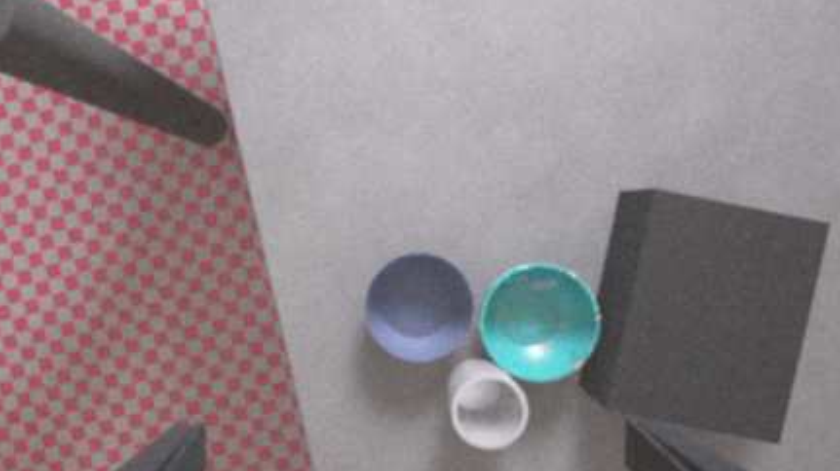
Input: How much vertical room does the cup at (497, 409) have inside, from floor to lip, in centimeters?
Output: 6.0cm.
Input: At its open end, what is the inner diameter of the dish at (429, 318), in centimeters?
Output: 9.5cm.
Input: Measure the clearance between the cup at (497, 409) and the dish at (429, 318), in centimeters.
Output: 2.1cm.
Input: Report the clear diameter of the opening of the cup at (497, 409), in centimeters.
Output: 5.5cm.
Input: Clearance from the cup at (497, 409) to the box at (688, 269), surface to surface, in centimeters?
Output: 6.4cm.
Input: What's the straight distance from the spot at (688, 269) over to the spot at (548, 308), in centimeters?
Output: 12.1cm.
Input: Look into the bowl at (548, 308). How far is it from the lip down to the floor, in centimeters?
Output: 3.6cm.
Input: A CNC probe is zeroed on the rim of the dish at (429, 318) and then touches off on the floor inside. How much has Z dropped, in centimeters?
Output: 3.6cm.
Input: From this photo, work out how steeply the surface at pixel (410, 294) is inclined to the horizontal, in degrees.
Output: 0 degrees.
